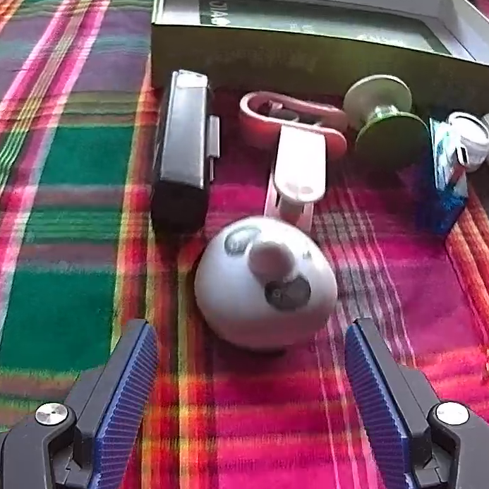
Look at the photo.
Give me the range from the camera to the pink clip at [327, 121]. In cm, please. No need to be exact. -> approximately 19 cm
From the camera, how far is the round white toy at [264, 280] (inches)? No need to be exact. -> approximately 5 in
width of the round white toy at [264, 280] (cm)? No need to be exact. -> approximately 4 cm
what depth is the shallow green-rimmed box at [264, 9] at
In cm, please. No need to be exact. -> approximately 29 cm
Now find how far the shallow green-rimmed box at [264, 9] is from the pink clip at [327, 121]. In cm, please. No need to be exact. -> approximately 15 cm
